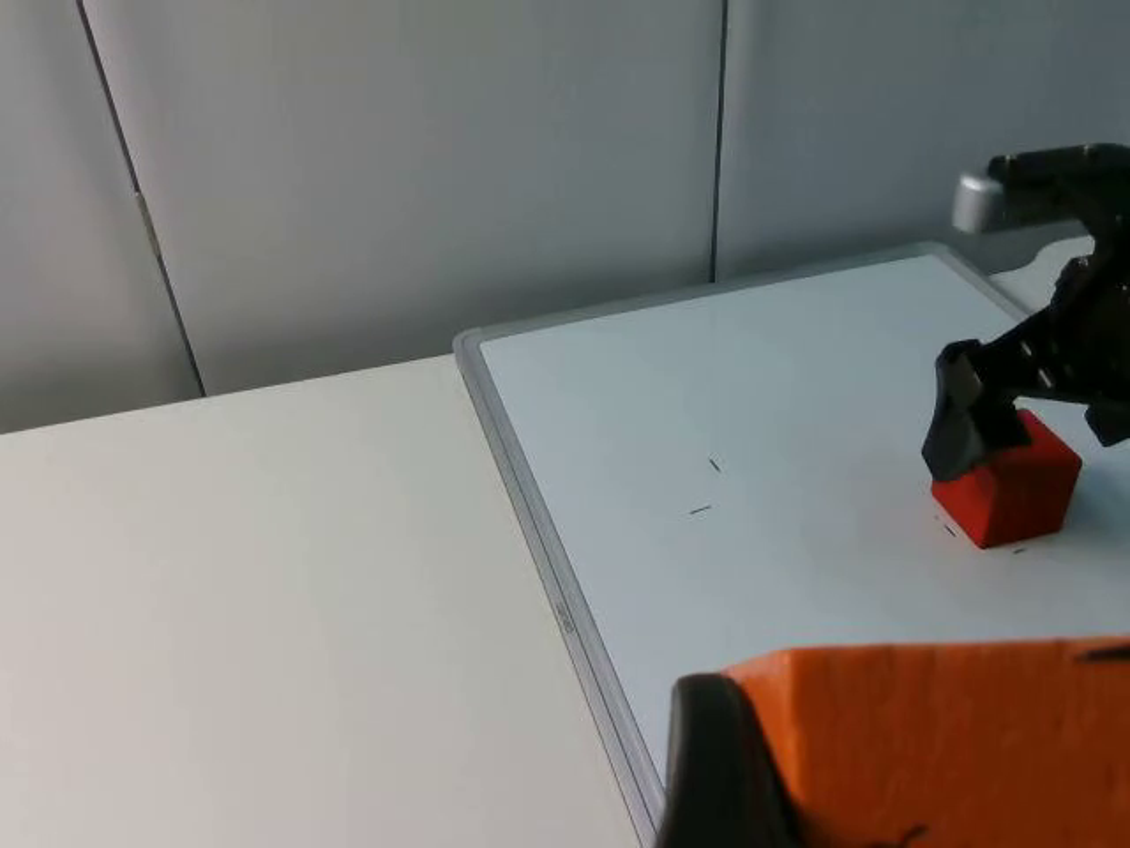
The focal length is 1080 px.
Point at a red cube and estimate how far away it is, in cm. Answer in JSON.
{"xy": [1014, 499], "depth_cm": 56.5}
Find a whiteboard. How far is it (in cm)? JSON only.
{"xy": [715, 446], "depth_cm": 66.9}
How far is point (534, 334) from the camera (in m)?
0.78
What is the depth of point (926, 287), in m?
0.80
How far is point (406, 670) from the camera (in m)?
0.55
